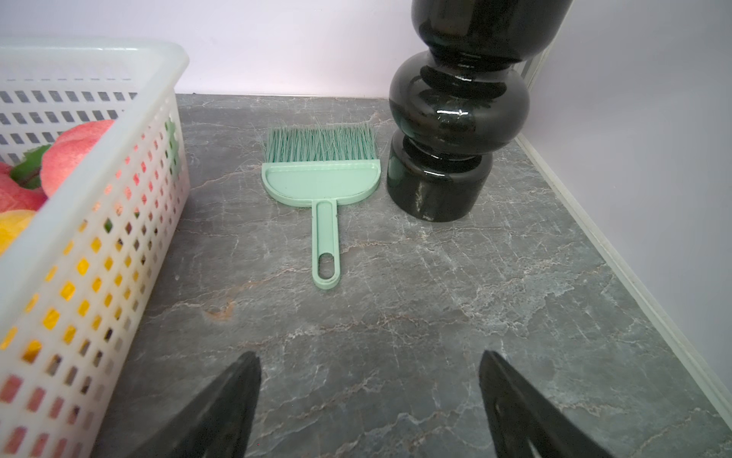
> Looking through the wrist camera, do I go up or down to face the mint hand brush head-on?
up
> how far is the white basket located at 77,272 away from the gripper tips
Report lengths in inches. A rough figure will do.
5 in
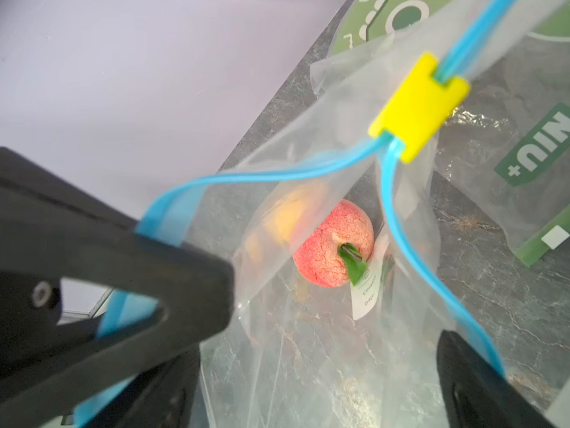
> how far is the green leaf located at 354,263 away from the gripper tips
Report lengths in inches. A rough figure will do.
7 in
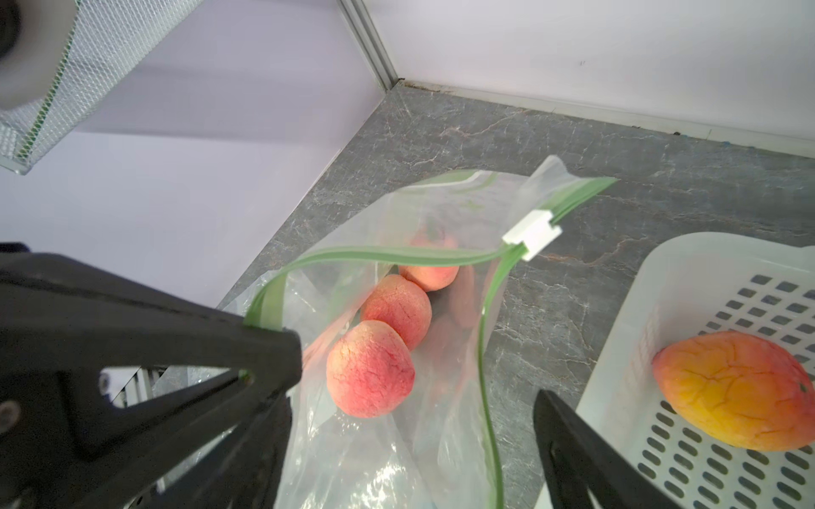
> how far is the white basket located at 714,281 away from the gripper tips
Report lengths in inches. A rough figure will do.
9 in
